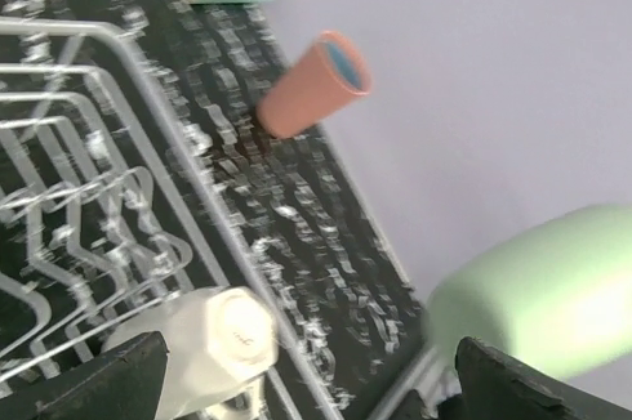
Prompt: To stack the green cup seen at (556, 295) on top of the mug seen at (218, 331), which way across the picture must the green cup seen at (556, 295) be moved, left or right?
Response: left

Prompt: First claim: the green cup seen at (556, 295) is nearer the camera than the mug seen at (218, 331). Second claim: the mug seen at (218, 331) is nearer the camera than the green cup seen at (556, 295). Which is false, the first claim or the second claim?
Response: the second claim

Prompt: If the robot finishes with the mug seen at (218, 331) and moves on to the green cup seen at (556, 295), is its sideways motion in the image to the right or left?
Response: right

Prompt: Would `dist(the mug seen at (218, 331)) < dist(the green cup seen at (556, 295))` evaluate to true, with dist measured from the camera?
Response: no

